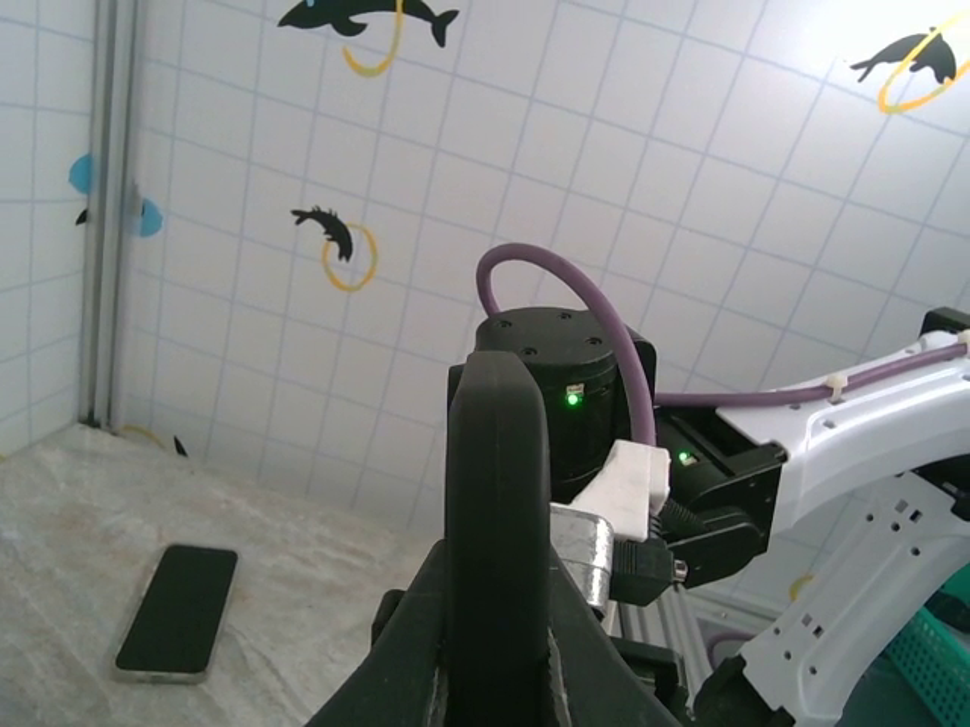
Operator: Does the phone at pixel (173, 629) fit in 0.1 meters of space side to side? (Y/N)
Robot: Y
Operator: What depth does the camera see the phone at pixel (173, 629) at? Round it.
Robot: Close to 0.50 meters.
